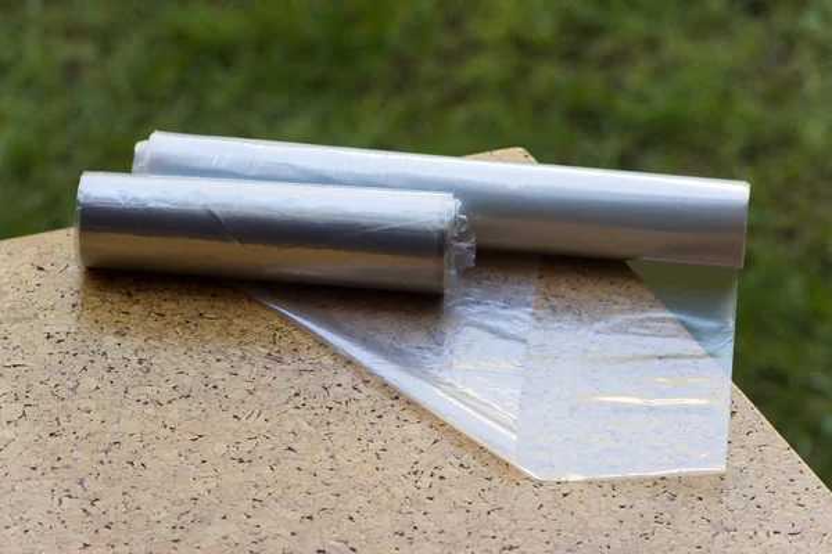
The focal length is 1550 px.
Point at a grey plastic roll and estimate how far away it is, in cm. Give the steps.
Location: (499, 194)
Opposite edges: (137, 144), (745, 231)
Size in the image = √((745 − 137)² + (231 − 144)²) = 614 px
Actual size ≈ 29.5 cm
Distance from the camera = focal length × actual size ÷ size in the image = 1550 × 29.5 ÷ 614 = 74.5 cm
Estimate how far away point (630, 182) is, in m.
0.75
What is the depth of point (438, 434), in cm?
65.6
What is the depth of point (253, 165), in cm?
75.7
